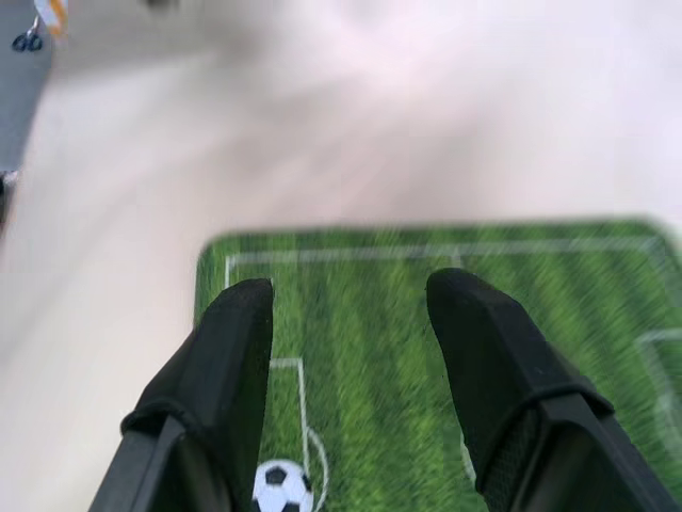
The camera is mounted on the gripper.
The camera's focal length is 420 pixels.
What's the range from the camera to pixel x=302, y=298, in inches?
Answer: I'd estimate 7.3 inches.
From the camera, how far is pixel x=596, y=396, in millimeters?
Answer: I'd estimate 59 millimeters.
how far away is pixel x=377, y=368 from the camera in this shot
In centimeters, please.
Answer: Maybe 17.1 centimeters.
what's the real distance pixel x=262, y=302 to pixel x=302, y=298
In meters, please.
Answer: Close to 0.103 meters.
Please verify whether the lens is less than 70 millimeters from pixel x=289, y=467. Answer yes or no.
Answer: No.
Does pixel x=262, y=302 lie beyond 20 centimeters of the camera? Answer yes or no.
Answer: No.
